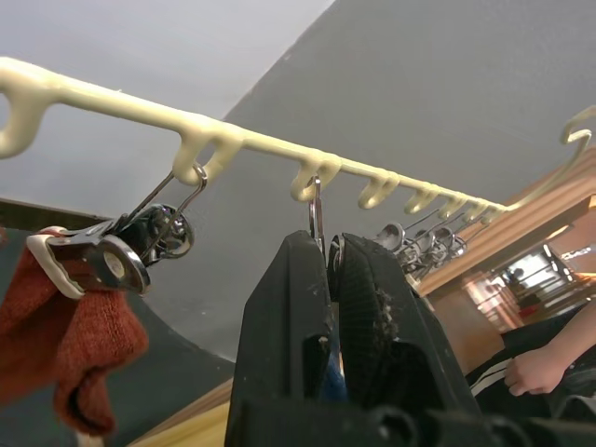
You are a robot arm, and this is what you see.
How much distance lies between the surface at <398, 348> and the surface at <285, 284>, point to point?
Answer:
~2.4 cm
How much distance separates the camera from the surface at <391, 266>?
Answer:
~8.2 cm
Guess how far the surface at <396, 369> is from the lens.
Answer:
~6.4 cm
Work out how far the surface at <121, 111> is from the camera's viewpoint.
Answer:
~8.3 cm
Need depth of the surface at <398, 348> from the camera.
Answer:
~6.2 cm
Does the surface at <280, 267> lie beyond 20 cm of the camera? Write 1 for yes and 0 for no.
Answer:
0
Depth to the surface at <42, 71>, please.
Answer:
~7.3 cm
